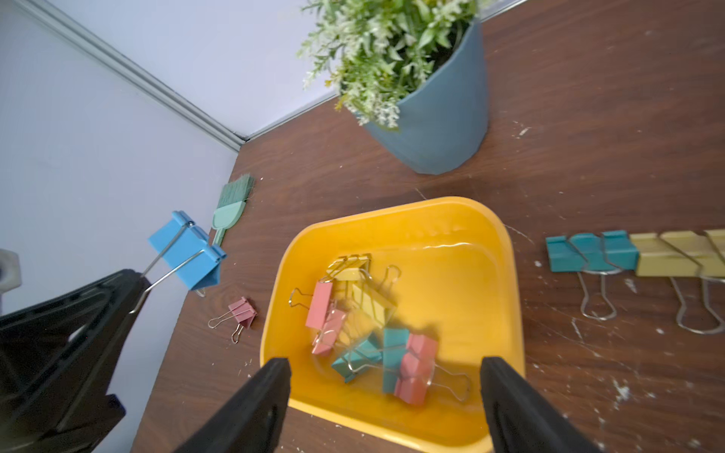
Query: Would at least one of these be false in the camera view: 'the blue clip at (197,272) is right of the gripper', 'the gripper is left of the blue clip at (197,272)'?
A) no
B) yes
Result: B)
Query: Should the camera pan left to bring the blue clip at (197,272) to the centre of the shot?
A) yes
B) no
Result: A)
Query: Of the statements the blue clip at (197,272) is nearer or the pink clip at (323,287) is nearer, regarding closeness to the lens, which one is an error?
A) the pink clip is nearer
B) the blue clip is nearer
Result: A)
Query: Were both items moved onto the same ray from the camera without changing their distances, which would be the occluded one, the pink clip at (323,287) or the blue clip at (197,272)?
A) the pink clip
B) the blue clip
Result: A)
